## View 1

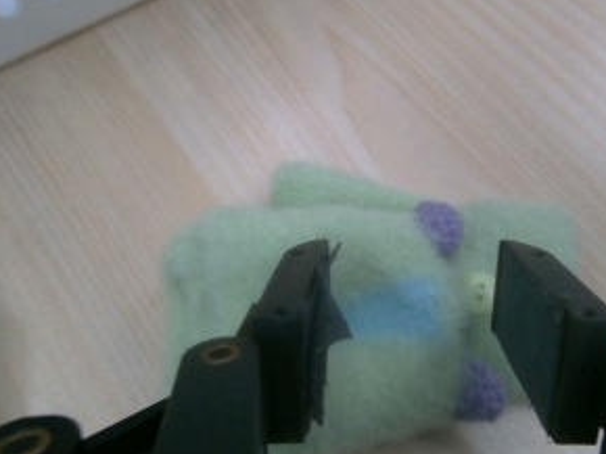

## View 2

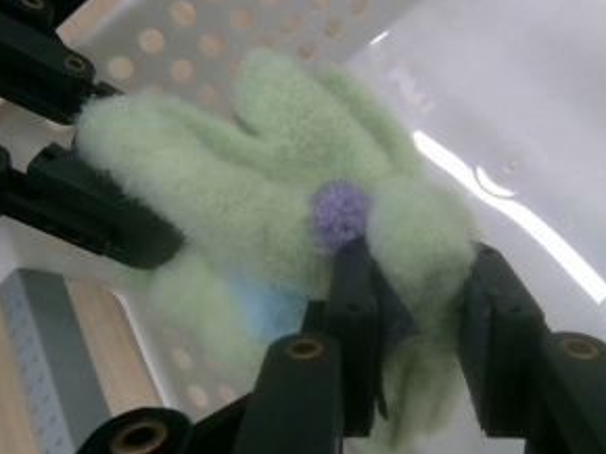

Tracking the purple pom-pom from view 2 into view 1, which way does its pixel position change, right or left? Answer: right
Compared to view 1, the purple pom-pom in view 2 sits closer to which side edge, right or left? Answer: left
